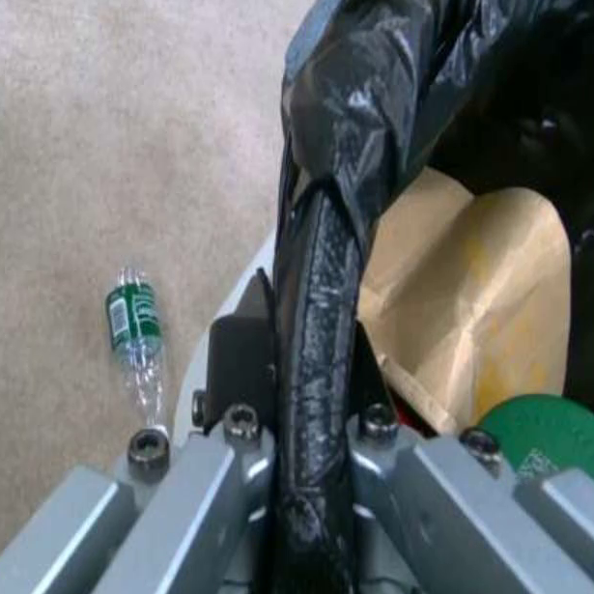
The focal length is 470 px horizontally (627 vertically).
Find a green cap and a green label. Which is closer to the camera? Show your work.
Green cap: pixel (547, 436), depth ≈ 12.1 cm
Green label: pixel (131, 302), depth ≈ 55.6 cm
Comparison: 12.1 < 55.6
Closer: green cap
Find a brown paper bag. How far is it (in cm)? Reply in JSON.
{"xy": [466, 281], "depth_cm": 14.8}
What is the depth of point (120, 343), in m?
0.546
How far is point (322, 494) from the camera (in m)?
0.085
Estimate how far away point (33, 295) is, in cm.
57.5
